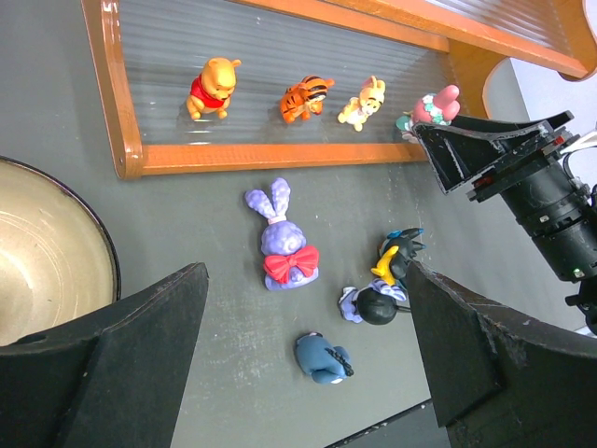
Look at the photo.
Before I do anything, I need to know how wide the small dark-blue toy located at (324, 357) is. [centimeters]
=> About 3.6 centimeters.
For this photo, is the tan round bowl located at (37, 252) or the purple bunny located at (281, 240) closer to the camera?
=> The tan round bowl.
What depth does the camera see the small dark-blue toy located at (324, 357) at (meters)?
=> About 0.274 meters.
